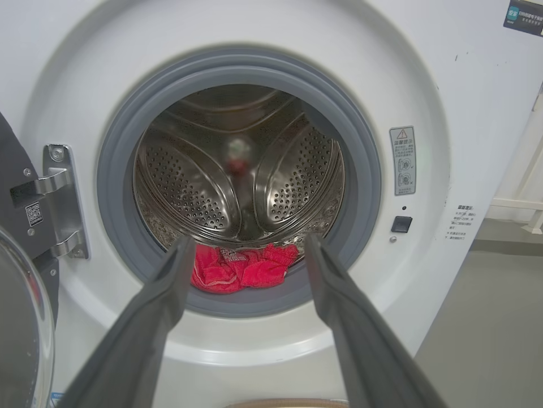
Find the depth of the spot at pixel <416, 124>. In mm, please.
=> 309
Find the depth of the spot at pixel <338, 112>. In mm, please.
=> 292
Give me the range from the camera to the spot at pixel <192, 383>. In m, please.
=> 0.406
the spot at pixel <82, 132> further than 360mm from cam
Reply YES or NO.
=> NO
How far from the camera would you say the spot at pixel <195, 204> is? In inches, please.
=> 27.4
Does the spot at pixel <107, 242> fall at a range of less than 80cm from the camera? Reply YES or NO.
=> YES
